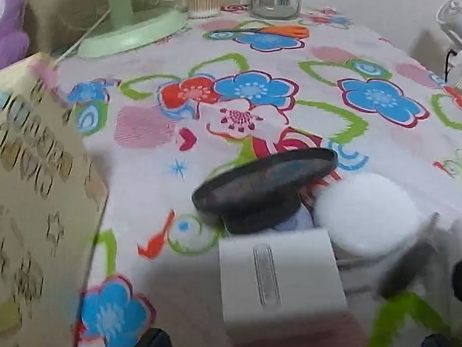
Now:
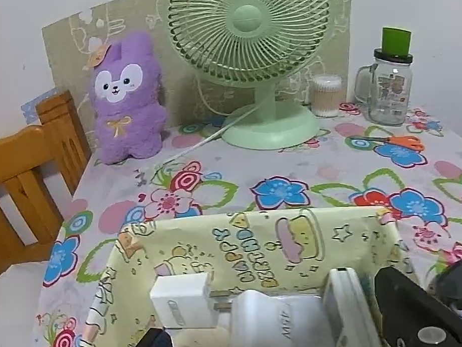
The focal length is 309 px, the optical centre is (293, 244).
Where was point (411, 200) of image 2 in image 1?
[246, 82]
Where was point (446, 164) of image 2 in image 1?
[333, 49]
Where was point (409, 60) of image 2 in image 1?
out of view
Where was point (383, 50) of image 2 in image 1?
out of view
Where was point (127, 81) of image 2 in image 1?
out of view
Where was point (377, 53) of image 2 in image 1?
out of view
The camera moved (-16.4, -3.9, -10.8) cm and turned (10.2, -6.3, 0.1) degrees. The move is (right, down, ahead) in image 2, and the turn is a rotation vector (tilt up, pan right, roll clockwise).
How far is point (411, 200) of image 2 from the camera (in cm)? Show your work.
Match in image 1: (246, 82)
Lens distortion: too large to triangulate
Depth ≈ 37.3 cm
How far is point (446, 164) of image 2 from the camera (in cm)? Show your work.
Match in image 1: (333, 49)
Lens distortion: too large to triangulate
Depth ≈ 44.0 cm
